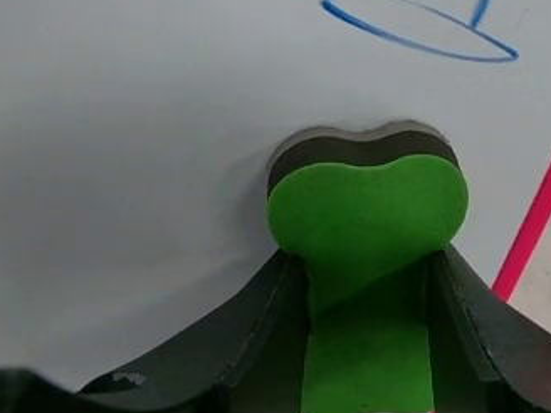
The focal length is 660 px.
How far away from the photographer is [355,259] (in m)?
0.132

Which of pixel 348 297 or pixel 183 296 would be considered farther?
pixel 183 296

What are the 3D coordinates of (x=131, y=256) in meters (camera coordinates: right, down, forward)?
(-0.031, 0.011, 0.152)

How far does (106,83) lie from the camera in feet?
0.422

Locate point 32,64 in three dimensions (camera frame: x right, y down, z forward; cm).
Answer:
(-4.4, -2.6, 12.6)

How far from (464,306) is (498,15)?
5.6 centimetres

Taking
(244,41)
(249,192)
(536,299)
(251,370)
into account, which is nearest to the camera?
(251,370)

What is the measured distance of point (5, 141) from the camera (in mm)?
135

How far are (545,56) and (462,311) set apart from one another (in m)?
0.057

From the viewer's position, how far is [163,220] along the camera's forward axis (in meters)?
0.147

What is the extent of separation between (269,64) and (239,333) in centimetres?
5.5

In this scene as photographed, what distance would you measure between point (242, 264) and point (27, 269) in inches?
1.79

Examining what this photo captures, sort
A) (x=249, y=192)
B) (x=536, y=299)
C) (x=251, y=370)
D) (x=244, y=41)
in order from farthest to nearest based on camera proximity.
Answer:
(x=536, y=299) > (x=249, y=192) > (x=244, y=41) > (x=251, y=370)

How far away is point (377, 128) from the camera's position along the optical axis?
0.134 metres

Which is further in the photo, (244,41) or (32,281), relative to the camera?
(32,281)

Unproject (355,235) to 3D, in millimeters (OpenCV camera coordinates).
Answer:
(16, 6, 129)

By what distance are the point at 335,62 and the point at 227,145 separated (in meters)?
0.028

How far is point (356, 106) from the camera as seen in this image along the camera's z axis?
131 mm

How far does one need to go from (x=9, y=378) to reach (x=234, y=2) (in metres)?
0.093

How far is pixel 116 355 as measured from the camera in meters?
0.166

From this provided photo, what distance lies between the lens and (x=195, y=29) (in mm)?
122

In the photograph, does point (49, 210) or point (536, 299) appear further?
point (536, 299)

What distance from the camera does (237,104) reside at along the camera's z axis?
0.131 metres
